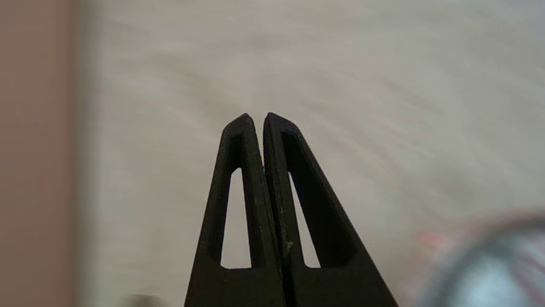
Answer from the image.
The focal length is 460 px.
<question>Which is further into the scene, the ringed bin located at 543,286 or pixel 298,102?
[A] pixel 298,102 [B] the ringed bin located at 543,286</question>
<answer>[A] pixel 298,102</answer>
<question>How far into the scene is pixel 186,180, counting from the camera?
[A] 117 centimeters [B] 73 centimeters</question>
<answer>[B] 73 centimeters</answer>
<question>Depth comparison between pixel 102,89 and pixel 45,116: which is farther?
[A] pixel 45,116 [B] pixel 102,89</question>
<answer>[B] pixel 102,89</answer>
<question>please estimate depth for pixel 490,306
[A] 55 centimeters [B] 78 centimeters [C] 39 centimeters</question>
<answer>[C] 39 centimeters</answer>
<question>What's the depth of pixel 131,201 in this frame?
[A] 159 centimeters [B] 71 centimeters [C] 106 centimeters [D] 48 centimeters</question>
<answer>[B] 71 centimeters</answer>
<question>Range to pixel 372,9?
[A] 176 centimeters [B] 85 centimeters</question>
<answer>[B] 85 centimeters</answer>
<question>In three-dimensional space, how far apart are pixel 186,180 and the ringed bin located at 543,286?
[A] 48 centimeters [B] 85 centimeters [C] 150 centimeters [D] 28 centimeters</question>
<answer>[A] 48 centimeters</answer>
